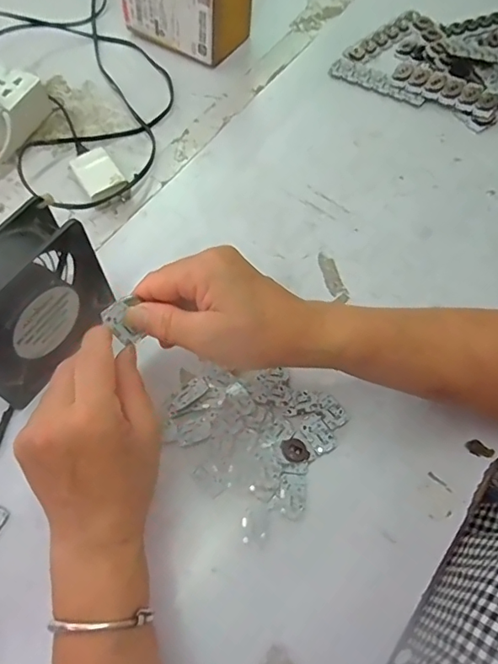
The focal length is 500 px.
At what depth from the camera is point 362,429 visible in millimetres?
376

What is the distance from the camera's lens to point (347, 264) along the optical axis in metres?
0.45

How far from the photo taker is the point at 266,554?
33.7cm

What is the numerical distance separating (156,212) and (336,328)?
0.831 ft

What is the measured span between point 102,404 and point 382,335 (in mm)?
170

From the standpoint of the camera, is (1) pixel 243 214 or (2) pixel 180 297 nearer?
(2) pixel 180 297

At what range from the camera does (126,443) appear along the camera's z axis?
26.4 cm

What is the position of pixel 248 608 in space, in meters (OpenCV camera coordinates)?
(-0.001, 0.184, 0.323)

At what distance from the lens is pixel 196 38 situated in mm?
546

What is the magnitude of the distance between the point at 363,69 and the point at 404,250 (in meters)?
0.24

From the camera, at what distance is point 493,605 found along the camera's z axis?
26.1 cm

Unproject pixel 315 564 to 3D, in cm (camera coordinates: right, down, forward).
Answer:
(4.5, 16.0, 33.8)

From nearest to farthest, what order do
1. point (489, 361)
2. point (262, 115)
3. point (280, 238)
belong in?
point (489, 361)
point (280, 238)
point (262, 115)

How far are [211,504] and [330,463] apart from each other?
0.301 feet

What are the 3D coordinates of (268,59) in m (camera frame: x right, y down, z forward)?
(0.020, -0.308, 0.578)

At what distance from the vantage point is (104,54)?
1.908ft

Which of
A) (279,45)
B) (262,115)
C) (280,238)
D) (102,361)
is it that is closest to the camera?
(102,361)

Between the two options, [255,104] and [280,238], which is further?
[255,104]

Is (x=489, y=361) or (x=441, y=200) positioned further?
(x=441, y=200)

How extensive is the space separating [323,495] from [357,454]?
0.04 meters

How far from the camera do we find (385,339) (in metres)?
0.31

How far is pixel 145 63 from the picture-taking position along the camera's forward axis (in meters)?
0.57
